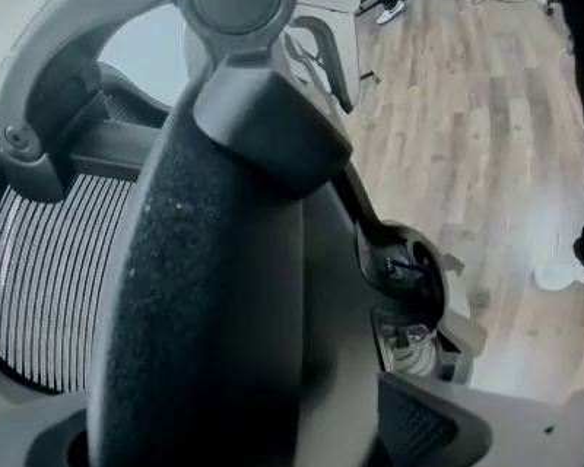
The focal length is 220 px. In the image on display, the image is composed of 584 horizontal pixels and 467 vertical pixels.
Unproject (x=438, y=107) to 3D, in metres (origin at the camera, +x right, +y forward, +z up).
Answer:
(0.792, 1.039, 0.699)

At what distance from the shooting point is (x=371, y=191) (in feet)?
4.061

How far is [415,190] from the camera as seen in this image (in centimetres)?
102.9

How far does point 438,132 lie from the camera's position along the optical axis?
1009 mm

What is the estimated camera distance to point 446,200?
89.6 centimetres

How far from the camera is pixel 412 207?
3.326 ft

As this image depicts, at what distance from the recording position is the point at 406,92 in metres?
1.238

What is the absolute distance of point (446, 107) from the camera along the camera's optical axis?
1.005 metres

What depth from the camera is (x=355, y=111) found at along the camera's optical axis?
1.563m

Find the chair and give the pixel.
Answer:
[209,333]
